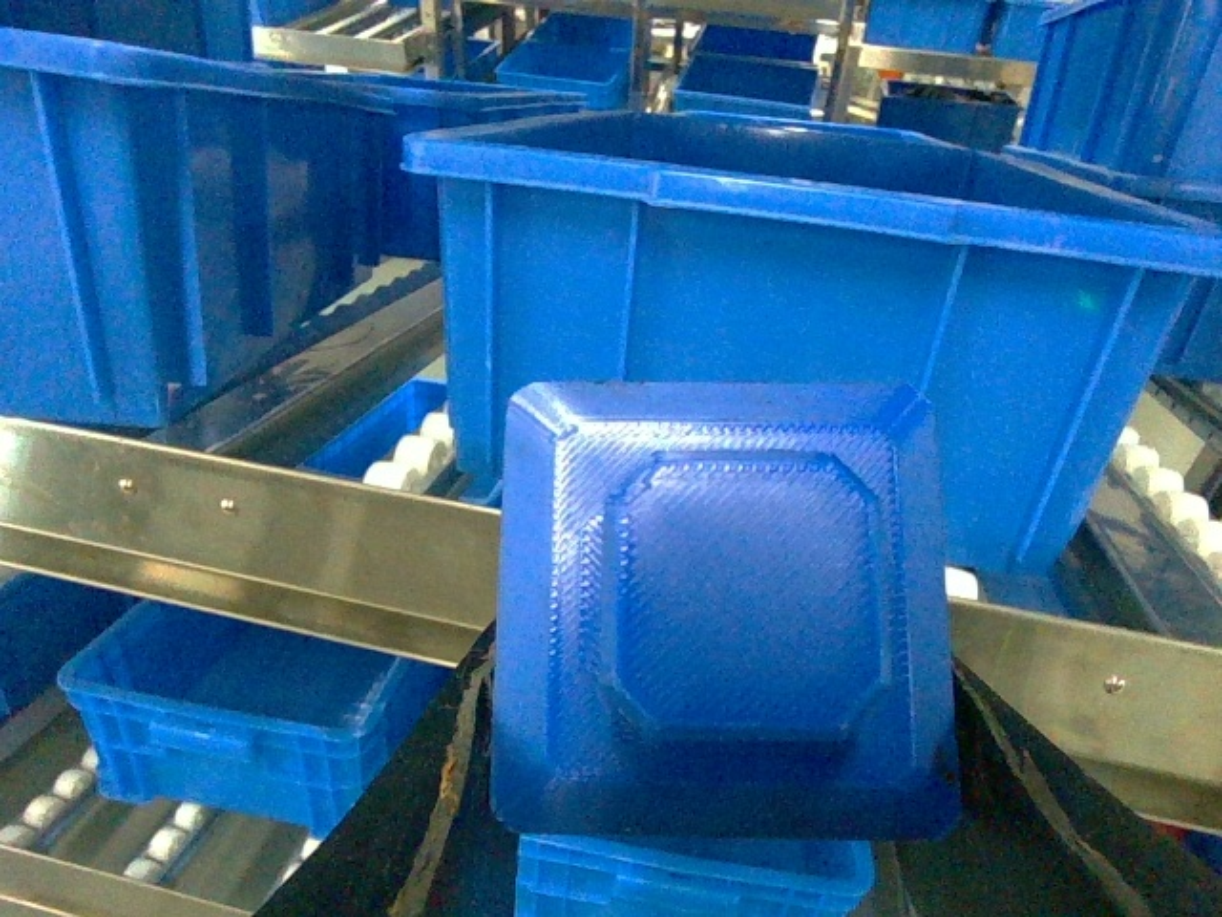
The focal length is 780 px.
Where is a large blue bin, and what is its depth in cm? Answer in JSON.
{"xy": [193, 199], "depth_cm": 35.8}
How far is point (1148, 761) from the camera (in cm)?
33.2
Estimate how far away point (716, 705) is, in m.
0.070
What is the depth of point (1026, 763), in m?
0.068
